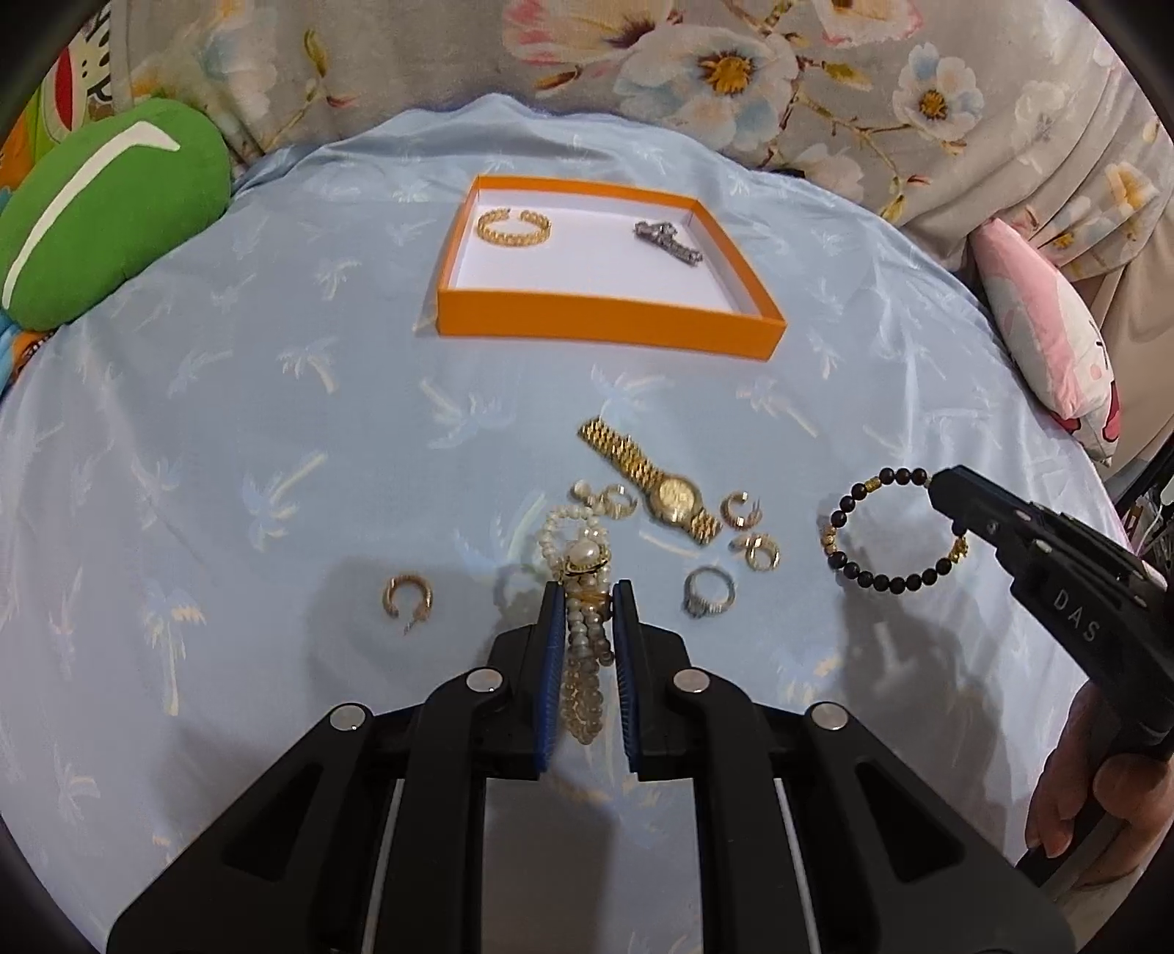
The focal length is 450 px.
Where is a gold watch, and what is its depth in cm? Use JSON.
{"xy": [674, 498], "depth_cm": 18.9}
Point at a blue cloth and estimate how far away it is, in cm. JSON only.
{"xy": [258, 435], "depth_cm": 17.7}
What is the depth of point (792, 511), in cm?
20.3
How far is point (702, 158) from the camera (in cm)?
40.0
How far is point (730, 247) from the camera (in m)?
0.31
